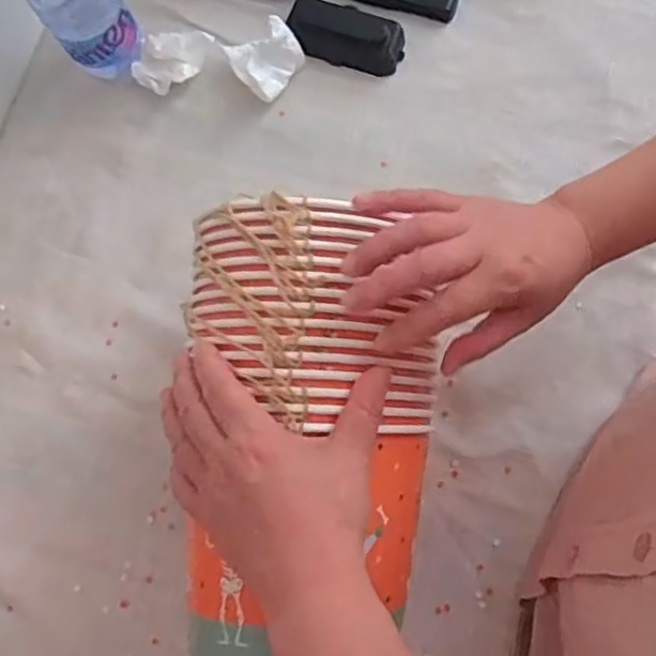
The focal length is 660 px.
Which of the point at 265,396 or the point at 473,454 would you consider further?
the point at 473,454

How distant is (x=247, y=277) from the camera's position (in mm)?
384

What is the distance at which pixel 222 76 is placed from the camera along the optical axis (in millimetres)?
606

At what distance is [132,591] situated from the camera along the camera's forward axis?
51.4cm

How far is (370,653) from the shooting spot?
0.964 ft

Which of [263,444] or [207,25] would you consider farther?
[207,25]

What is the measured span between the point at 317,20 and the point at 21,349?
37.3cm

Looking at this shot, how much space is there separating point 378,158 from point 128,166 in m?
0.217

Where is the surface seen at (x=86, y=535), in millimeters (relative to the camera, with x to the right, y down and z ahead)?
(-175, 153, 526)

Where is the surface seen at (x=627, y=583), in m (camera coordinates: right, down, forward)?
(0.130, 0.110, 0.276)

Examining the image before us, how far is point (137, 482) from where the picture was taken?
53.2cm

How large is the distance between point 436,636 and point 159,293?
1.115 feet

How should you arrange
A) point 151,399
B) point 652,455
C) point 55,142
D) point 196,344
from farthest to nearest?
1. point 55,142
2. point 151,399
3. point 196,344
4. point 652,455

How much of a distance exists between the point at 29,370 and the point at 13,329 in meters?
0.040

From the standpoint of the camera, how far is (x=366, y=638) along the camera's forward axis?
0.297 metres

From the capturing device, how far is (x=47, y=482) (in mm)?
538

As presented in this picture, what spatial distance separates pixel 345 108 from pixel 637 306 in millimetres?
307

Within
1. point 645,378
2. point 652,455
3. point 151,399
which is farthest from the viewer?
point 151,399

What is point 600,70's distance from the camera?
56.4cm

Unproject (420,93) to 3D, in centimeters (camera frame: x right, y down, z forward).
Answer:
(8.5, -21.3, 58.8)

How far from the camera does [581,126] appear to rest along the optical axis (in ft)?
1.834

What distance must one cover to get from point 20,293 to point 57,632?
0.870 feet
